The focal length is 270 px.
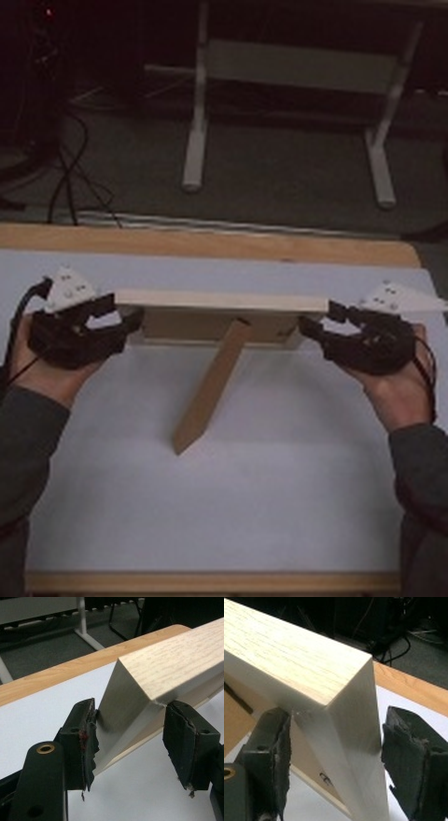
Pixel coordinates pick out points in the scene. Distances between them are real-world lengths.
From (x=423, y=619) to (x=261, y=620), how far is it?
220.3 cm

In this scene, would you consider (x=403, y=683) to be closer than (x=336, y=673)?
No

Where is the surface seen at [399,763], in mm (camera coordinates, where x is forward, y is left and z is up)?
(88, -20, -17)

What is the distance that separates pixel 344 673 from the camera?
76 millimetres

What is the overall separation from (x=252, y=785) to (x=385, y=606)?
5.226ft

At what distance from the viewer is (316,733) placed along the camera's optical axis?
0.092 metres

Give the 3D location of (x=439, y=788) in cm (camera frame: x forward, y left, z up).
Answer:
(7.5, -2.7, -2.1)

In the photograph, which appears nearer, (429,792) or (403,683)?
(429,792)

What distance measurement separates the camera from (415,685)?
17.13 inches

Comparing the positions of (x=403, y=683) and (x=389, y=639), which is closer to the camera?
(x=403, y=683)

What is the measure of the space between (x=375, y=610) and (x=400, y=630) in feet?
1.160

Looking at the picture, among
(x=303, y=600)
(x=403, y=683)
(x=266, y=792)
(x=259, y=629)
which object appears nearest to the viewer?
(x=266, y=792)

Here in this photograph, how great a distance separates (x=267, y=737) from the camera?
0.248ft

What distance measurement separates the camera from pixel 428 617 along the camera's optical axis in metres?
2.104

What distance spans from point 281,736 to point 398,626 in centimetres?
186.1

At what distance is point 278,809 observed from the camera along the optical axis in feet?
0.245

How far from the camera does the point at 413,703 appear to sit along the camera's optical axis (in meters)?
0.370

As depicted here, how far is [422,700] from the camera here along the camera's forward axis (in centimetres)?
40.7

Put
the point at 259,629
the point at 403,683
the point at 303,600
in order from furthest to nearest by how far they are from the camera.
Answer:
the point at 303,600 > the point at 403,683 > the point at 259,629

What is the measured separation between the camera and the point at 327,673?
7.7cm

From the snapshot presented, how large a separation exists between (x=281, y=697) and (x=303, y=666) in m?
0.015

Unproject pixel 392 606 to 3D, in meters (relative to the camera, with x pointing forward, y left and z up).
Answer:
(1.693, -0.331, 0.615)

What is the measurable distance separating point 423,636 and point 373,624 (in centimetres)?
51.7
